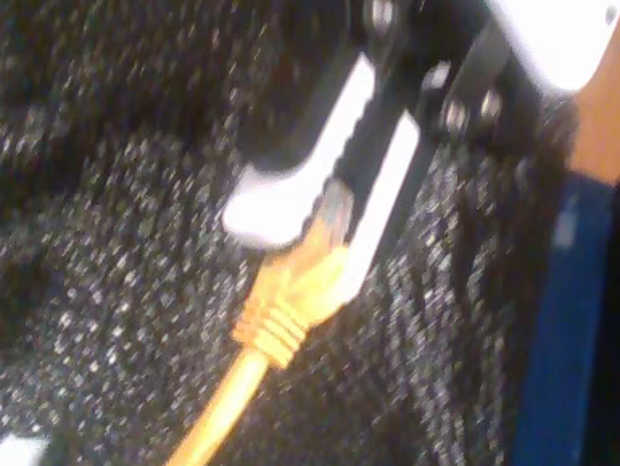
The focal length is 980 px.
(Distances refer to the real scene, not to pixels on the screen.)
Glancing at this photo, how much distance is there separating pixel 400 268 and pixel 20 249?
216 mm

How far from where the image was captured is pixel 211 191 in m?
0.535

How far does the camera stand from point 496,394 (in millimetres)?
598

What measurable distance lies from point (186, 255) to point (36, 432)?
0.114 meters

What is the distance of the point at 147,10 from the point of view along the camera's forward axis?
0.531 meters

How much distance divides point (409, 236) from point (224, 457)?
0.169m

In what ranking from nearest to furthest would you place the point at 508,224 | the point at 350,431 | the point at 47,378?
the point at 47,378 → the point at 350,431 → the point at 508,224

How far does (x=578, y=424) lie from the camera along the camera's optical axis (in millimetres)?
656

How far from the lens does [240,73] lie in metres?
0.551

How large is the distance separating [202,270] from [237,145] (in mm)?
72

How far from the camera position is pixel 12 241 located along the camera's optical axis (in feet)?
1.594

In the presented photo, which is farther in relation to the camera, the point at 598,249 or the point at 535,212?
the point at 598,249

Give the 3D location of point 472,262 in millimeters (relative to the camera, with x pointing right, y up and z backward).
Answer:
(101, -18, -604)

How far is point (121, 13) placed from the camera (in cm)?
52.5

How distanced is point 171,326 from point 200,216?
0.198 feet

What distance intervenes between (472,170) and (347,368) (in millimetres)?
153

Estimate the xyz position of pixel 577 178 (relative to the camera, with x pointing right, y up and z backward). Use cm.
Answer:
(19.4, 4.0, -70.4)

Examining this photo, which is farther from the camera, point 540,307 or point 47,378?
point 540,307

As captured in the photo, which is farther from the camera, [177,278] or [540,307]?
[540,307]

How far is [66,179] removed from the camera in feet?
1.645

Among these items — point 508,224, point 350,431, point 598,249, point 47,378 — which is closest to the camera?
point 47,378

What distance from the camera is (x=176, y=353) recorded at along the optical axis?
1.686 feet

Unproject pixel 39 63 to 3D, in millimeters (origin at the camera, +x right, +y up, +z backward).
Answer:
(-136, 85, -504)
